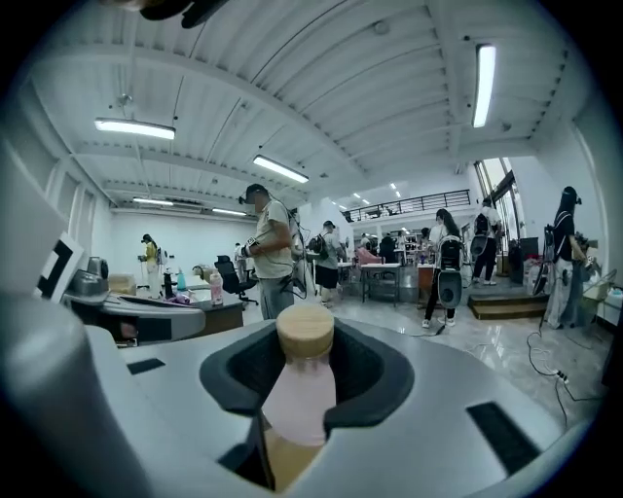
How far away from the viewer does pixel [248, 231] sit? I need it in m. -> 5.38 m.
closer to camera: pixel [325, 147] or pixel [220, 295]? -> Pixel [220, 295].
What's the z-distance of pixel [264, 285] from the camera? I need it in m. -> 1.18 m.
